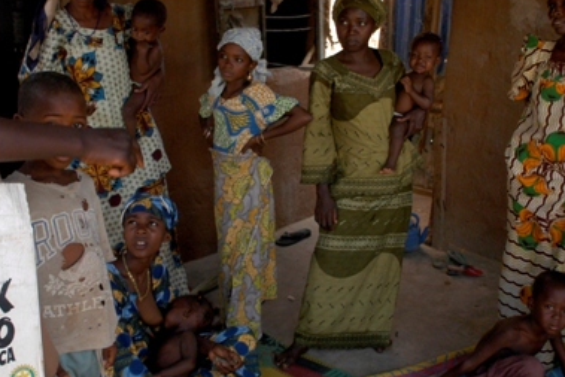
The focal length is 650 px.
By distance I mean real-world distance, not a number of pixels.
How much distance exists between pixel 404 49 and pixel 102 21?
5.49 metres

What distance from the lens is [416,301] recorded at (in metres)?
4.32

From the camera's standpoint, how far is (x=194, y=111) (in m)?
4.69

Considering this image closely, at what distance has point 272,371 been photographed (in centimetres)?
350

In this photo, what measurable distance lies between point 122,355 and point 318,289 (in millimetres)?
1149

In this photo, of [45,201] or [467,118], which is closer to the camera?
[45,201]

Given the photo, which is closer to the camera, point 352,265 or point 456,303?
point 352,265

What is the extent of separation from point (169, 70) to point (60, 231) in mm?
2683

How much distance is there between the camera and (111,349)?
2203 mm

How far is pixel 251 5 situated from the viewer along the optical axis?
16.3 feet

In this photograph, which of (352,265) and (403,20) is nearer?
(352,265)

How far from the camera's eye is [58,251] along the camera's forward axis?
1.96 metres

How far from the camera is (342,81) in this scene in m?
3.28

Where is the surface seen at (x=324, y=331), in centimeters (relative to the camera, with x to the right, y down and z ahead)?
(23, 79, 362)

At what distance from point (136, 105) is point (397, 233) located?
163 centimetres

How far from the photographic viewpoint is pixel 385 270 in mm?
3624

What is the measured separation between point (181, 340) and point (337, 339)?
0.97 m

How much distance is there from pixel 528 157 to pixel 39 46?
2622 millimetres

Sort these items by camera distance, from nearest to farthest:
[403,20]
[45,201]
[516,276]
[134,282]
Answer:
[45,201] → [134,282] → [516,276] → [403,20]

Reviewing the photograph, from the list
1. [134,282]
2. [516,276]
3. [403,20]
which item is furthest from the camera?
[403,20]

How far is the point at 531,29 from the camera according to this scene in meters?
4.18

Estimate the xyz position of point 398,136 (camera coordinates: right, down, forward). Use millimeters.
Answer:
(610, -274, 3382)

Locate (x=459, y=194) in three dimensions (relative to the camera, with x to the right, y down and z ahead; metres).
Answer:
(1.36, 0.04, 4.92)
